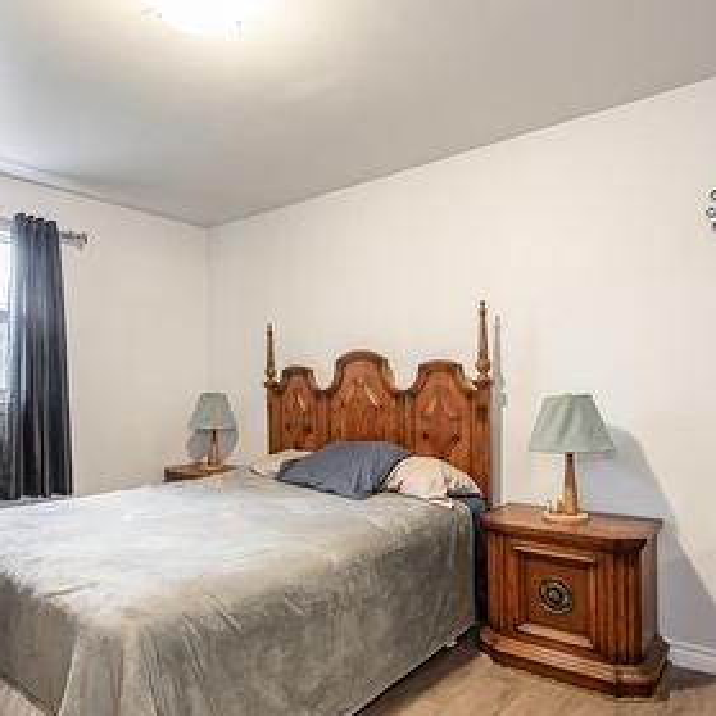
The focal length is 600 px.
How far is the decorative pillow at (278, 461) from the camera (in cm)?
352.9
